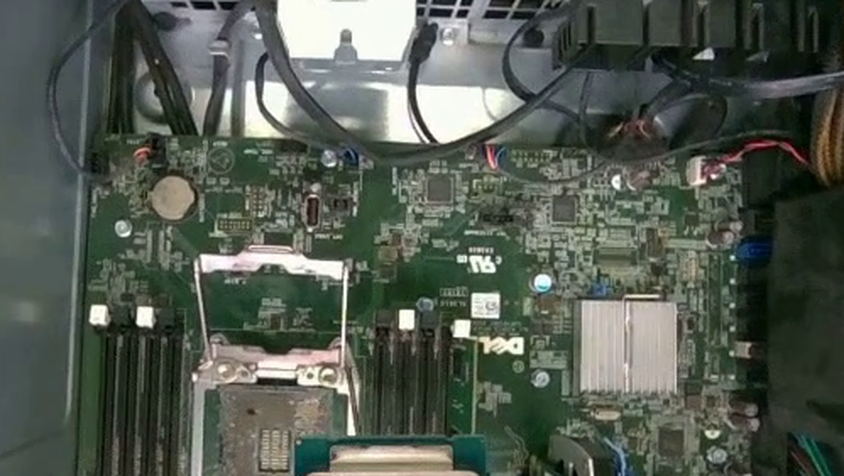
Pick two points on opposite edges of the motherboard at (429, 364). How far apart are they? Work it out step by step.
True size ~ 30.2 cm
Opposite edges: (84, 363), (738, 366)
Size in the image = sqrt((738 - 84)**2 + (366 - 363)**2) = 654 px
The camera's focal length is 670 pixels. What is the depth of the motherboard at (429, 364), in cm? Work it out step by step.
Distance = focal length * true size / size in the image = 670 * 30.2 / 654 = 30.9 cm
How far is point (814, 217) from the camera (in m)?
0.261
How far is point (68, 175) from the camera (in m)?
0.295
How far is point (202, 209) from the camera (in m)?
0.312
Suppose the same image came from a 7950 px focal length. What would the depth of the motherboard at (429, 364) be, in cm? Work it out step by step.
Distance = focal length * true size / size in the image = 7950 * 30.2 / 654 = 367.1 cm
